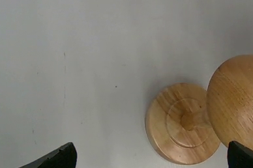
What's the camera's distance to the stand seen at column 230, row 110 in cm? -> 26.9
The gripper must shift which way to line up with the stand seen at column 230, row 110, left or right? -> right
